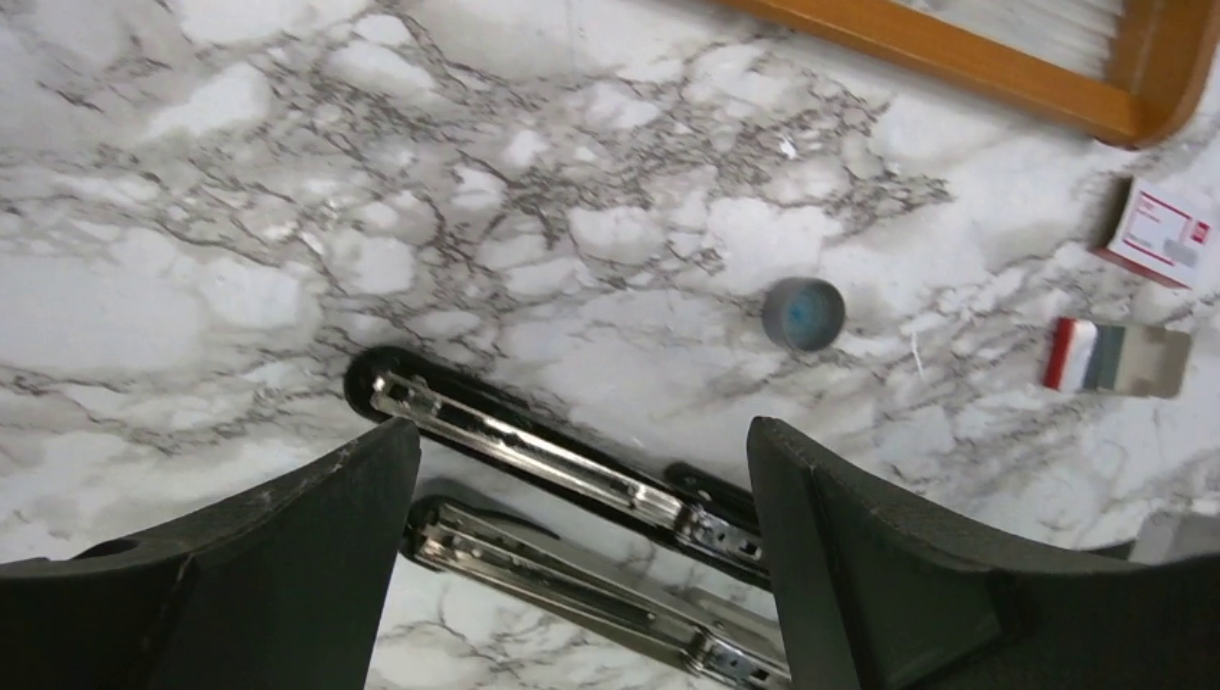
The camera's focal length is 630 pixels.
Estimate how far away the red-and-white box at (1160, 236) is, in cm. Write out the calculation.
True span ≈ 4.3 cm
Edges: (1141, 275), (1179, 198)
Apparent span = √((1179 - 1141)² + (275 - 198)²) = 86 px
Distance from the camera = focal length × true span / apparent span = 630 × 4.3 / 86 = 31.5 cm
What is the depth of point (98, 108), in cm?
19.6
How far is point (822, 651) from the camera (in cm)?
10.2
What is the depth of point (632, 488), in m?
0.247
